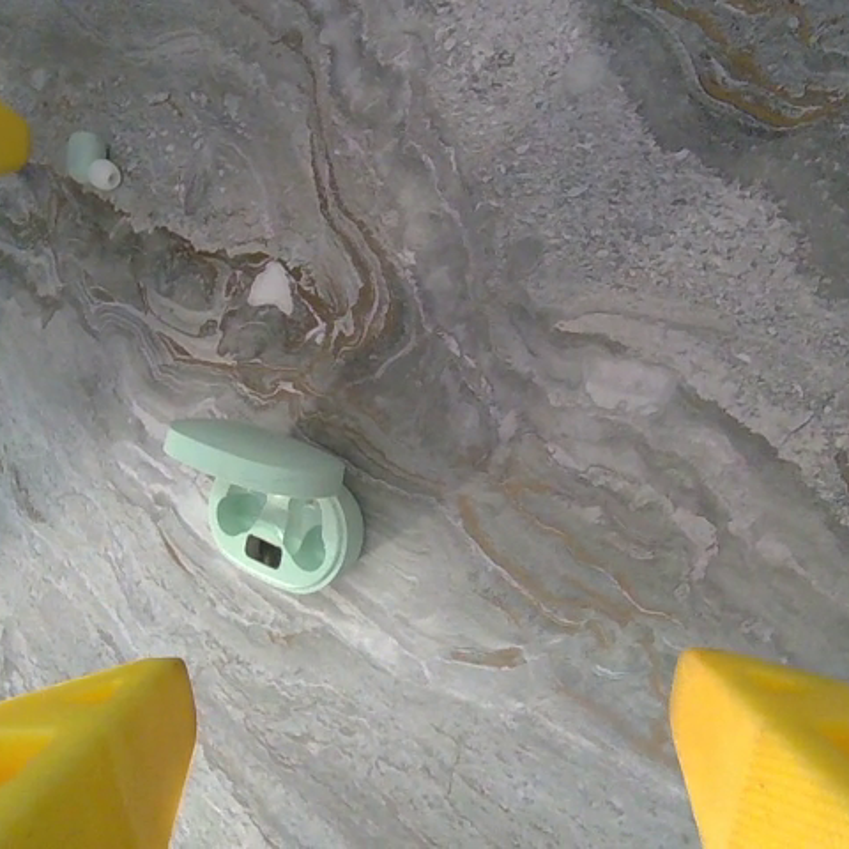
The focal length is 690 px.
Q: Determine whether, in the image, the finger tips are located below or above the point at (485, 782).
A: Above.
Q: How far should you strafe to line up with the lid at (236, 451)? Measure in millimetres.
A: left by 54
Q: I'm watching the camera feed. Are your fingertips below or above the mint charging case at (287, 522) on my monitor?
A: Below.
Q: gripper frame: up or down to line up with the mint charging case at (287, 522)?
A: down
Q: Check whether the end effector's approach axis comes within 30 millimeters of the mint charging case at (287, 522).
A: No.
